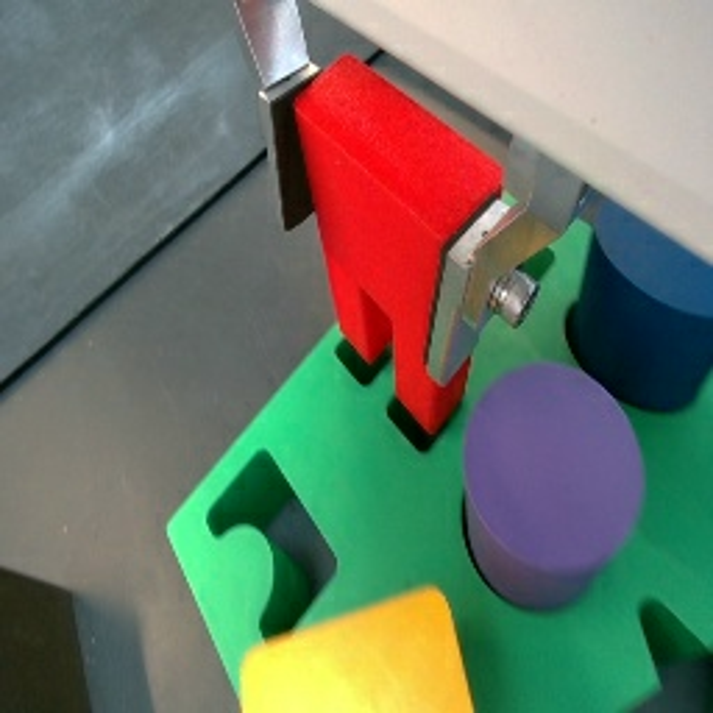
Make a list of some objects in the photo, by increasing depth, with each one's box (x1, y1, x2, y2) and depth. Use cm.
1. yellow block: [242, 588, 473, 713]; 11.9 cm
2. purple cylinder: [465, 365, 643, 610]; 12.9 cm
3. blue cylinder: [568, 201, 713, 412]; 14.9 cm
4. green puzzle board: [170, 223, 713, 713]; 18.6 cm

